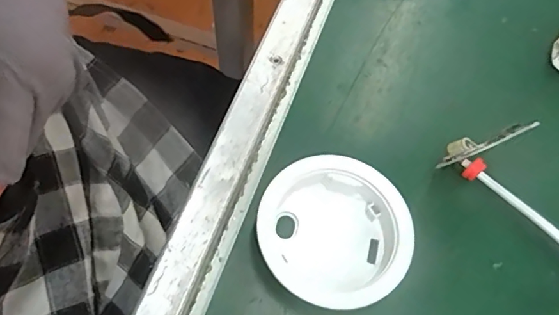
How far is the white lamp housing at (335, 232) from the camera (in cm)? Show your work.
Edges: (256, 232), (415, 232)
Actual size ≈ 7.7 cm
Apparent size = 415 − 256 = 159 px
Focal length ≈ 500 px
Depth = focal length × actual size / apparent size = 500 × 7.7 / 159 = 24.2 cm
